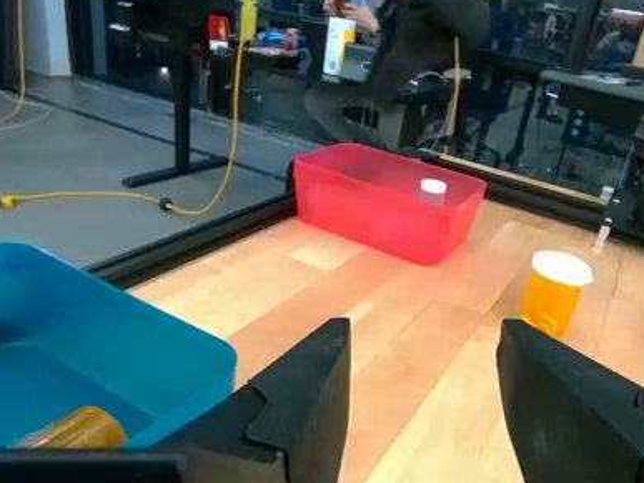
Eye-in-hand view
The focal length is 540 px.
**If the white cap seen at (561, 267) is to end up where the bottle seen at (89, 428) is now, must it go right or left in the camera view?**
left

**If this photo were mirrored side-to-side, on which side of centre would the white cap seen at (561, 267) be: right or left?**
left

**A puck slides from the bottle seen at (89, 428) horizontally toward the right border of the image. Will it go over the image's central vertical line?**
yes

